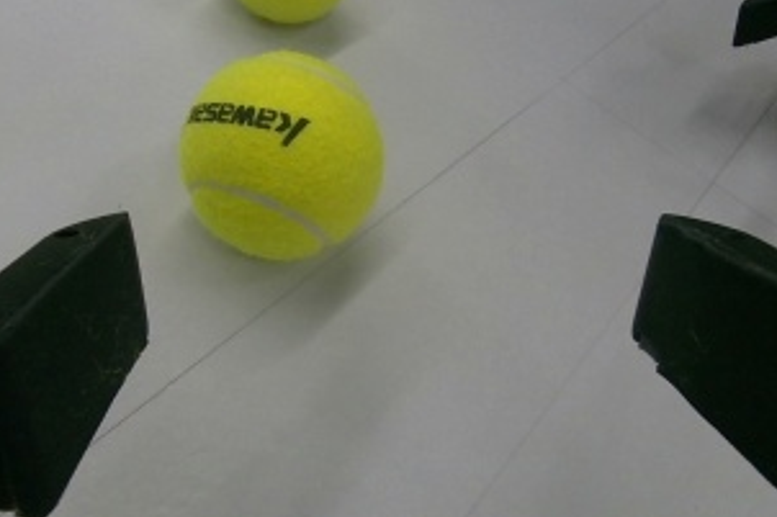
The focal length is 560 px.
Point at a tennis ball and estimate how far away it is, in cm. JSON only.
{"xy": [281, 137], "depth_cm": 15.4}
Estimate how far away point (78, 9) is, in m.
0.26
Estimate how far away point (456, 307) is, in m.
0.21
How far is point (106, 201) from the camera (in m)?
0.20
